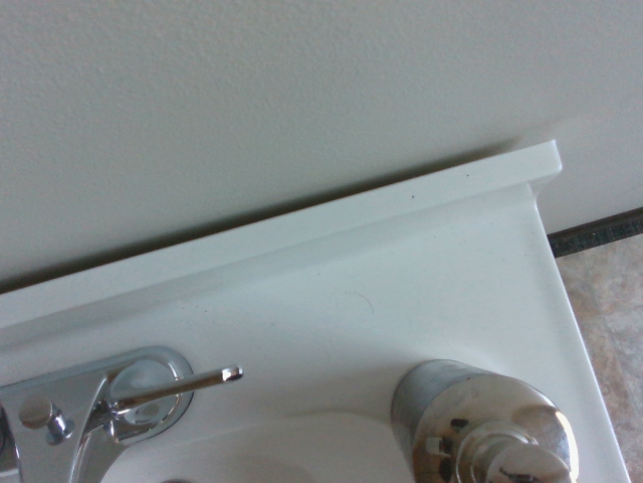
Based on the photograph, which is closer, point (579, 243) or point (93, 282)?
point (93, 282)

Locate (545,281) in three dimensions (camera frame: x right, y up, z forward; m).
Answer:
(0.133, -0.027, 0.368)

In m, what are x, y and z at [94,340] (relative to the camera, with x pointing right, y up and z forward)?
(-0.134, -0.062, 0.362)

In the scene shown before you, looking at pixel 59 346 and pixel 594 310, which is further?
pixel 594 310

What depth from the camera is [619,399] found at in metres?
1.17

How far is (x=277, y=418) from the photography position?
14.22 inches

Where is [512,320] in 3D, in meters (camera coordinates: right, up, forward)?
(0.114, -0.051, 0.366)

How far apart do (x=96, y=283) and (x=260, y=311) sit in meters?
0.10

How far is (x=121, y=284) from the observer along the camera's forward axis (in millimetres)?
312

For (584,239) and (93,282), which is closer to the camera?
(93,282)

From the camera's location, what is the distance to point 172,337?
364 millimetres

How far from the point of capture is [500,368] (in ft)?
1.20

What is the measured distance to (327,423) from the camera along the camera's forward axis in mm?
362

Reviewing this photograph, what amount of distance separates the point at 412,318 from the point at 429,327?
1.1 centimetres

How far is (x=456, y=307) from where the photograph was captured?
367 millimetres

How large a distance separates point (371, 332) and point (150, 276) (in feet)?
0.44

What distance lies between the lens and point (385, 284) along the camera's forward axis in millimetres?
367

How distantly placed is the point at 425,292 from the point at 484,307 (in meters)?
0.04

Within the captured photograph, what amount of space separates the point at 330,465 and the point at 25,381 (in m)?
0.18

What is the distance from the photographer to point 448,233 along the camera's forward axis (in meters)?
0.37

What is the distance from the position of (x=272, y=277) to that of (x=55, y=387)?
0.14 m
